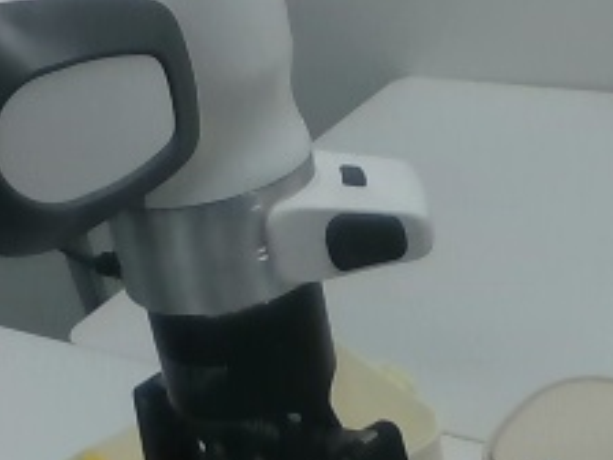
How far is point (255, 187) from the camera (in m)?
0.64
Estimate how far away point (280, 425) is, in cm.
70.5
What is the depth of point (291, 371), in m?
0.68
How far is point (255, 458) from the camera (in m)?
0.71
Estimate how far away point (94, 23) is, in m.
0.57
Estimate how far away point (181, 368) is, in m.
0.69
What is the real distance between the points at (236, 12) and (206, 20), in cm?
1.3
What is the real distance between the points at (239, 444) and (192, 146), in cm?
15.9
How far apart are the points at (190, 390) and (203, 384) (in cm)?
0.9
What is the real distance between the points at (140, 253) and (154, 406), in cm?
12.1
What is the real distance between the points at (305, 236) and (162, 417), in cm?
14.9
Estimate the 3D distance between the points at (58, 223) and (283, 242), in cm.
10.2
